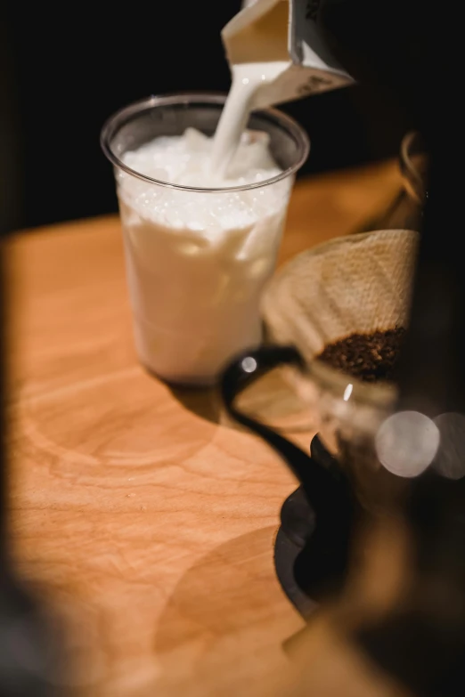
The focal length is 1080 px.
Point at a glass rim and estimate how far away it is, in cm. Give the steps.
Location: (205, 99)
Endpoints: (101, 127), (308, 147)
Size in pixels = √((308 − 101)² + (147 − 127)²) = 208 px
Actual size ≈ 9.1 cm
Distance from the camera = focal length × actual size / size in pixels = 1080 × 9.1 / 208 = 47.2 cm
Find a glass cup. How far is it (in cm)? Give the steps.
Location: (197, 238)
Endpoints: (194, 382), (199, 96)
Size in pixels = √((199 − 194)² + (382 − 96)²) = 286 px
Actual size ≈ 12.2 cm
Distance from the camera = focal length × actual size / size in pixels = 1080 × 12.2 / 286 = 46.1 cm
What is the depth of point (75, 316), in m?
0.531
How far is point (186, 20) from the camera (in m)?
0.627
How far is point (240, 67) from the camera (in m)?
0.441
